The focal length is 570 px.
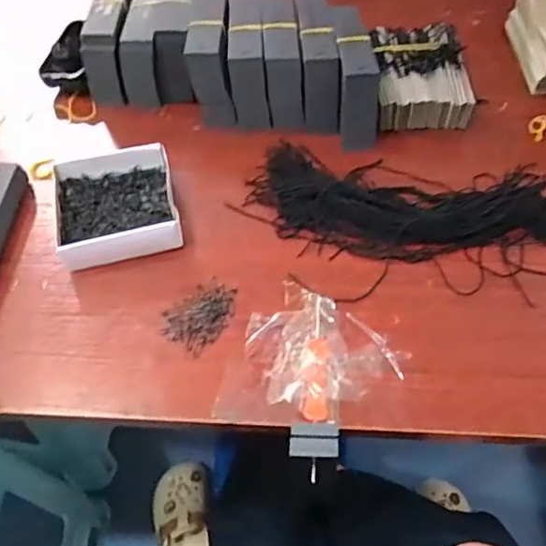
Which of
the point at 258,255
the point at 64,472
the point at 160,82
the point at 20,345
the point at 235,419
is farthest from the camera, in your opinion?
the point at 64,472

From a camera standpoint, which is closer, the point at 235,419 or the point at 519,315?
the point at 235,419

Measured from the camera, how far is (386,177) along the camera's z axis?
54.7 cm

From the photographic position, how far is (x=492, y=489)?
111.0 cm

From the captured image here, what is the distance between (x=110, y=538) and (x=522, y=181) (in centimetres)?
94.5

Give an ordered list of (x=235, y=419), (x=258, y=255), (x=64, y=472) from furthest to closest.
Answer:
(x=64, y=472)
(x=258, y=255)
(x=235, y=419)

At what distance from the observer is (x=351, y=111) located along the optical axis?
0.57m

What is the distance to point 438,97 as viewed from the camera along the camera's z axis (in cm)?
57.8

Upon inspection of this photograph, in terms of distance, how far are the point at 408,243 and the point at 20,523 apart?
95.2cm

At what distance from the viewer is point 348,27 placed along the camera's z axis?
58.2 cm

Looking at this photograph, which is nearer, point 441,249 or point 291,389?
point 291,389

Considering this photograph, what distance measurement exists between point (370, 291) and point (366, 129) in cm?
19.1

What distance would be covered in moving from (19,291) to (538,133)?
0.52 meters

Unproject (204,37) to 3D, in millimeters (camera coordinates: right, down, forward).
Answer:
(-66, -228, 573)

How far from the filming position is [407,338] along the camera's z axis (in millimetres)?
435

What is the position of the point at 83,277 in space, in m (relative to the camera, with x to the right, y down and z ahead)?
(-0.158, 0.004, 0.488)

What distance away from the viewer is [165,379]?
1.395 ft

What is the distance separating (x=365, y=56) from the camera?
54.9 centimetres

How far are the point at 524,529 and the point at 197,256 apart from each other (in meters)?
0.96

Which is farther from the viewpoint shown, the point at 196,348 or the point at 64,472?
the point at 64,472

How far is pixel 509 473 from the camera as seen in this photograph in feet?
3.54

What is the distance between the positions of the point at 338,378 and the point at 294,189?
0.616 feet

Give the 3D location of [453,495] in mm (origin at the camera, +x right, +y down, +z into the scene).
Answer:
(348, 430, 1066)
